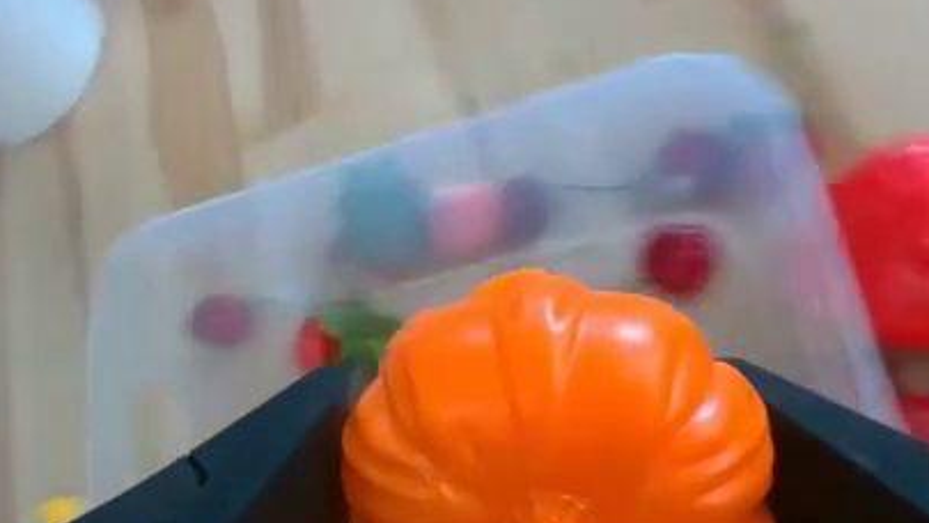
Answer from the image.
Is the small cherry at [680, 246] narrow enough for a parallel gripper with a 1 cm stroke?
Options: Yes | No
No
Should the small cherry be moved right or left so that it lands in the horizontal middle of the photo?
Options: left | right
left
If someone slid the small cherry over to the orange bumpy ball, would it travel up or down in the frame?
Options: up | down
down
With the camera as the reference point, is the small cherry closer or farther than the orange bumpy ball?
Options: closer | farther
farther
